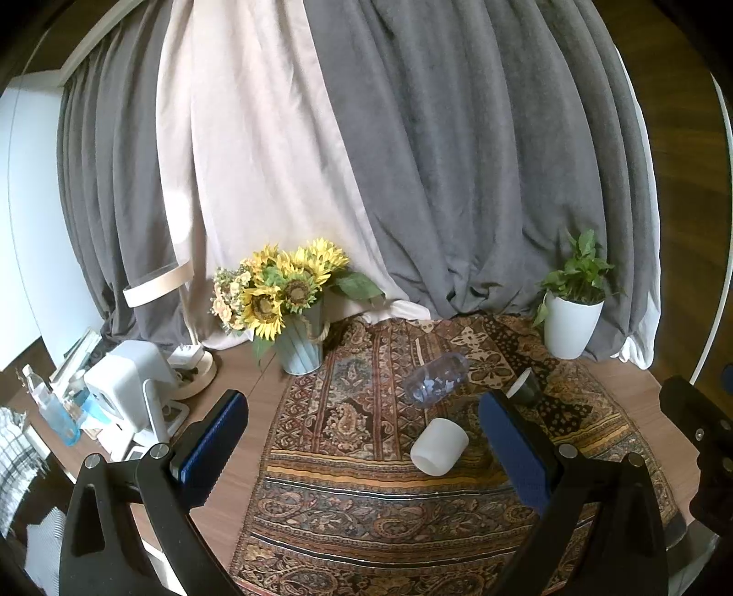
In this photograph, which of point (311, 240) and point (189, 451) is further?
point (311, 240)

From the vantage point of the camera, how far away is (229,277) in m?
0.473

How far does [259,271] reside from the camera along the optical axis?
0.468 meters

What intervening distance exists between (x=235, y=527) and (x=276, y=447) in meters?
0.164

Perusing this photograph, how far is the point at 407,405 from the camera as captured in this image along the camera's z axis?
0.489 m

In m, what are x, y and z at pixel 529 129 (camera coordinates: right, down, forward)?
(0.355, -0.385, 0.430)

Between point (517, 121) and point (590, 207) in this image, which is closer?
point (590, 207)

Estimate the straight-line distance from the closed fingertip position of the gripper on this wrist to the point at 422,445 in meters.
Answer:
0.272

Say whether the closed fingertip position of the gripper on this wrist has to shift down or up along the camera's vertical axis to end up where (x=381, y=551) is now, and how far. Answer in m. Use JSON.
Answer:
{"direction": "down", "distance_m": 0.263}

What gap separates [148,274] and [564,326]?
1.044m

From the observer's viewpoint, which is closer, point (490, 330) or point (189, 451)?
point (189, 451)

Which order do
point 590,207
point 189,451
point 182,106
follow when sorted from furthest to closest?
point 182,106 > point 590,207 > point 189,451

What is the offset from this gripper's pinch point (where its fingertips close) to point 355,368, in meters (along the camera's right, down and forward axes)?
(-0.016, 0.092, 0.474)

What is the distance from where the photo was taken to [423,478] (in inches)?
13.66

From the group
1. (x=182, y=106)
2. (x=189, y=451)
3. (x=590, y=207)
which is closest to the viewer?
(x=189, y=451)

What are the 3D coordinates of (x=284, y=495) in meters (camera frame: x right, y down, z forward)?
(-0.116, 0.272, 0.338)

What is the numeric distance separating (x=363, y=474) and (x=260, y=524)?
173 mm

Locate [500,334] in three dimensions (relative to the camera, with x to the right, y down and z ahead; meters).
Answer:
(0.343, 0.061, 0.642)

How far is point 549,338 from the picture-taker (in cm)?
53.9

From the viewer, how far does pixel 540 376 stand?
48.9 centimetres

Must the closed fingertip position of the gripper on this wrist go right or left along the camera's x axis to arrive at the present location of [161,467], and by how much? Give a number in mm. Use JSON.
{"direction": "left", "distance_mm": 59}

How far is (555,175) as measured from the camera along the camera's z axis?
433 mm

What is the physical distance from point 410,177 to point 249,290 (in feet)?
1.180

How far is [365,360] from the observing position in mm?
626

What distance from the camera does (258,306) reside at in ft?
1.523

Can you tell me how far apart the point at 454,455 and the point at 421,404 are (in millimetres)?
154

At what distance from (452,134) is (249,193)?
1.481 feet
